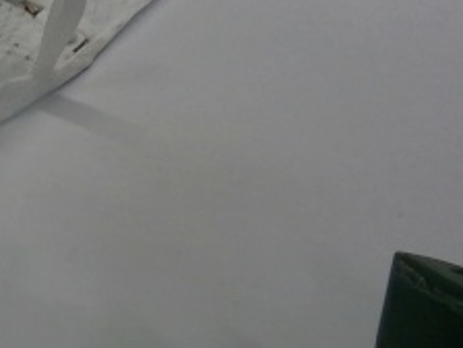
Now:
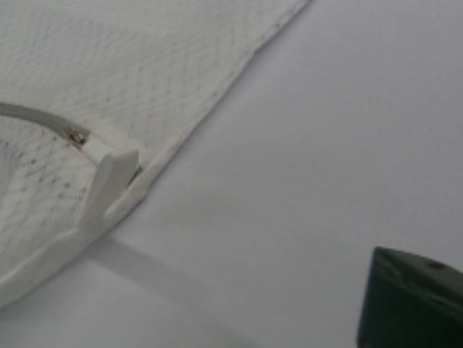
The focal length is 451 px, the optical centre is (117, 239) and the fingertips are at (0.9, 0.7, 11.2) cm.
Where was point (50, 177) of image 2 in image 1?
[6, 34]
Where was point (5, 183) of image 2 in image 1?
out of view
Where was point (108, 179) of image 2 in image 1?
[60, 13]
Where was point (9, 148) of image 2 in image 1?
out of view
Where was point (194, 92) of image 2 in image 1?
out of view
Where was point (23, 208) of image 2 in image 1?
out of view
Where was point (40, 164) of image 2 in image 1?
out of view
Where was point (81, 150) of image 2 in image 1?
[35, 18]
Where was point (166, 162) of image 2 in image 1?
[110, 39]
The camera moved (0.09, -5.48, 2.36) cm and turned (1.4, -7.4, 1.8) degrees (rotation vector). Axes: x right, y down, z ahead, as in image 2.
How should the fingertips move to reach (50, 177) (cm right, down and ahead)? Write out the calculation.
In image 1: (6, 34)
Lens distortion: small
Without the rotation = (6, 34) rotated by (-1.4, 7.4, -1.8) degrees = (61, 54)
Parallax in y = 54 - 177 = -123 px
Pixels from centre = 54 - 239 = -185 px
Depth = (focal length * move down - pixels from centre * move ahead) / parallax = (451 * (-5.48) - (-185) * 2.36) / (-123) = (-2471.48 - (-436.6)) / (-123) = -2034.88 / (-123) = 16.5 cm
Right of the camera = (x - centre x) * depth / focal length = (50 - 117) * 16.5 / 451 = -2.5 cm
Down from the camera = (y - centre y) * depth / focal length = (177 - 239) * 16.5 / 451 = -2.3 cm
Offset = (right, down, depth) - fingertips = (-2.5, -2.3, 16.5) - (0.9, 0.7, 11.2) = (-3.4, -3.0, 5.3) cm
Between the fingers? no
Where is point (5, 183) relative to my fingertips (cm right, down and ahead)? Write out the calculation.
In image 1: out of view, so can't triangulate
Depth ~ 18.0 cm
Right of the camera = (x - centre x) * depth / focal length = (5 - 117) * 18.0 / 451 = -4.5 cm
Down from the camera = (y - centre y) * depth / focal length = (183 - 239) * 18.0 / 451 = -2.2 cm
Offset = (right, down, depth) - fingertips = (-4.5, -2.2, 18.0) - (0.9, 0.7, 11.2) = (-5.4, -2.9, 6.8) cm
Between the fingers? no
